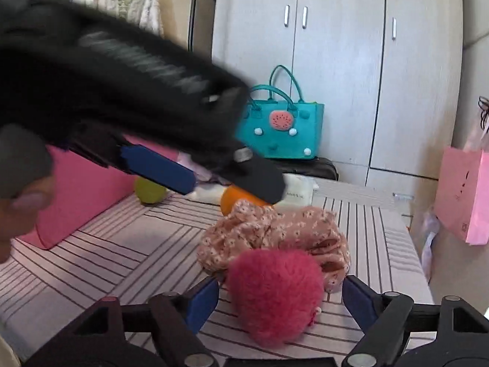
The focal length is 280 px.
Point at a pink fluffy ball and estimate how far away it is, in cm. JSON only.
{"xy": [275, 287], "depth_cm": 12.8}
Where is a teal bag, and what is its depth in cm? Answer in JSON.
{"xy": [279, 129], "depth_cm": 89.4}
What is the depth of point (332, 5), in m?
0.817
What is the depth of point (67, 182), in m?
0.206
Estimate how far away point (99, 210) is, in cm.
26.1
